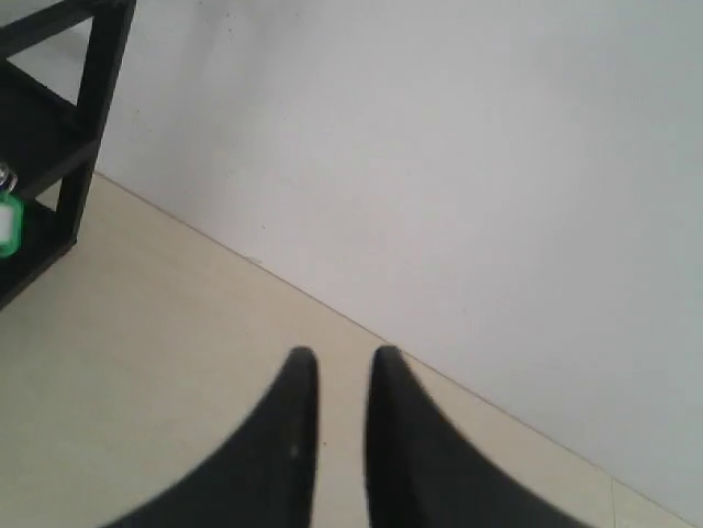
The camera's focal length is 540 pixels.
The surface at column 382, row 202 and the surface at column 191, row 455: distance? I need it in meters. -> 0.306 m.
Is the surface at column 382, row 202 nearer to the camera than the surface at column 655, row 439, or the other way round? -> The surface at column 382, row 202.
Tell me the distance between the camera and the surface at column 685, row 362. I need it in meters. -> 0.575 m.
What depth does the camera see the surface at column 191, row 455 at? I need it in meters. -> 0.520 m.
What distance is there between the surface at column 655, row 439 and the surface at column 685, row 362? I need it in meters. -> 0.163 m.
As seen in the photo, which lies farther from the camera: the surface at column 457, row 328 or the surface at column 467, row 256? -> The surface at column 457, row 328.
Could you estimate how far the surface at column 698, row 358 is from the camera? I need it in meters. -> 0.564 m.
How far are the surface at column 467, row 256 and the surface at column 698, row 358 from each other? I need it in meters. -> 0.259 m.
